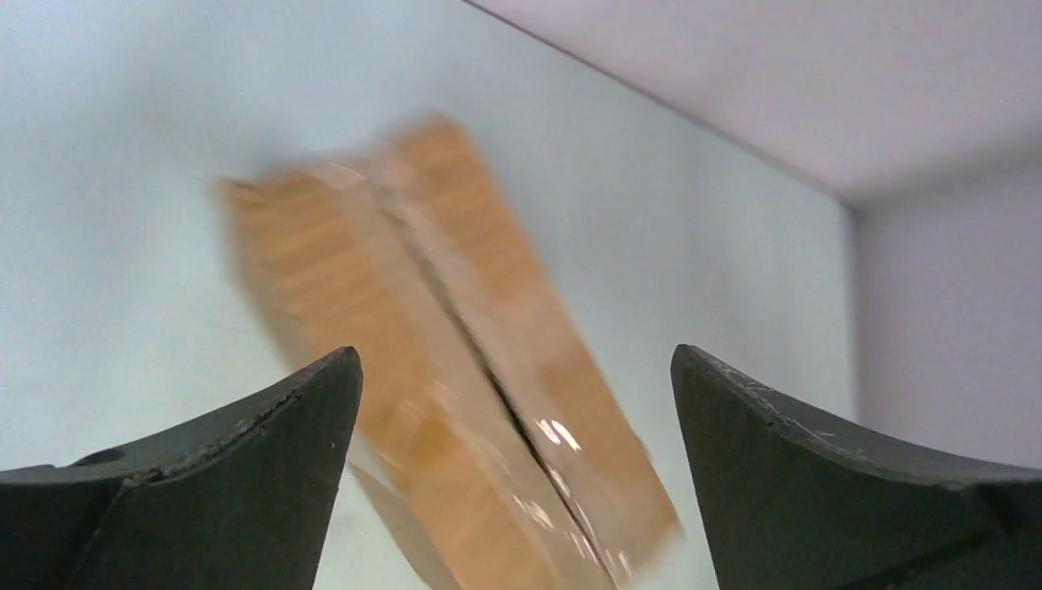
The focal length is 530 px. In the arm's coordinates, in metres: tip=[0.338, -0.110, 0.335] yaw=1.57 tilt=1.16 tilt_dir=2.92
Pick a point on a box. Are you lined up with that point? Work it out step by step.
Box: pixel (388, 263)
Going straight down, the gripper lands at: (402, 382)
Error right in the picture ≈ -0.010 m
Error up in the picture ≈ 0.059 m
Picture right, in the arm's axes = (cos(yaw), sin(yaw)) = (cos(1.57), sin(1.57)) = (0.001, 1.000)
Picture up, in the arm's axes = (-sin(yaw), cos(yaw)) = (-1.000, 0.001)
Move = error right · picture right + error up · picture up = -0.010 · (0.001, 1.000) + 0.059 · (-1.000, 0.001) = (-0.059, -0.010) m
Goal = tip + move = (0.338, -0.110) + (-0.059, -0.010) = (0.279, -0.120) m
Distance to move = √((-0.059)² + (-0.010)²) = 0.060 m
Lined up (within 0.02 m)? 0.060 ≥ 0.02, so no
